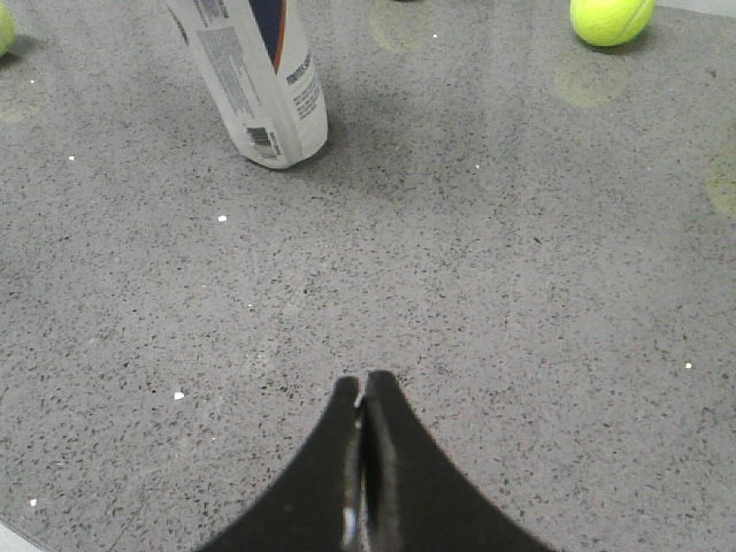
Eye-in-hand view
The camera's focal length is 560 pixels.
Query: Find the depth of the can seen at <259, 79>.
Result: 36.3 centimetres
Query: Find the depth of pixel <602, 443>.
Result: 27.9 centimetres
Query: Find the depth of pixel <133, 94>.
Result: 49.4 centimetres
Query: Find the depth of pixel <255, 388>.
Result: 30.5 centimetres
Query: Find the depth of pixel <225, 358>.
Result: 31.8 centimetres
